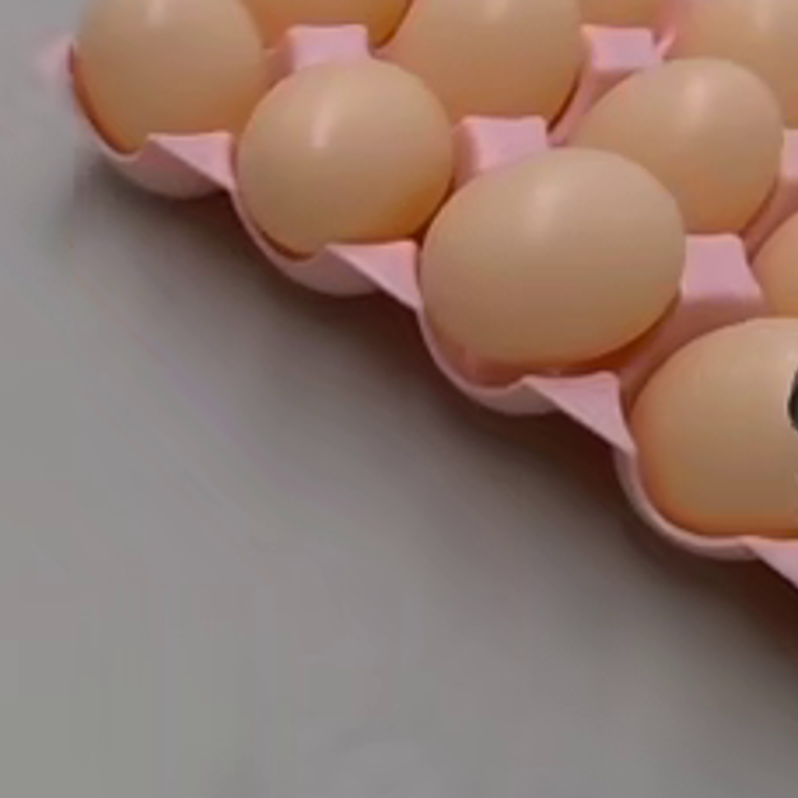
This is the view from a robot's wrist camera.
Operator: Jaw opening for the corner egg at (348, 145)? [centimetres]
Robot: ~4.5 centimetres
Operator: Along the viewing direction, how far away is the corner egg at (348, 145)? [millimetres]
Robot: ~262 millimetres
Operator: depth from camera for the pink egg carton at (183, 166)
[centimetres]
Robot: ~27.9 centimetres
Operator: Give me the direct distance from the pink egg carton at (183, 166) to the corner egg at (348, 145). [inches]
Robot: ~1.4 inches
